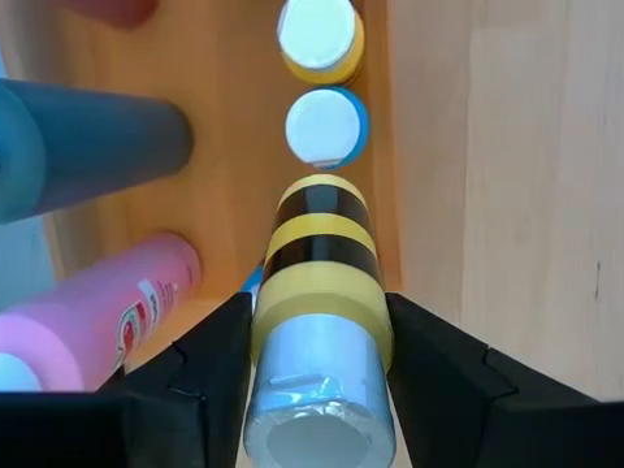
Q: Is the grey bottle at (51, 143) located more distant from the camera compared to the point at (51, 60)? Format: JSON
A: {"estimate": false}
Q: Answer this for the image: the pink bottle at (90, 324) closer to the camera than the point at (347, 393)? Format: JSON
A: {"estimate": false}
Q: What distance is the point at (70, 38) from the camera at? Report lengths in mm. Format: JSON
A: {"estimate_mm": 250}
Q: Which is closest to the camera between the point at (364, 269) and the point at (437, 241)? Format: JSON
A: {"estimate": "point at (364, 269)"}
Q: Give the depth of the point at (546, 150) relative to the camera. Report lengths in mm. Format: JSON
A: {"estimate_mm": 239}
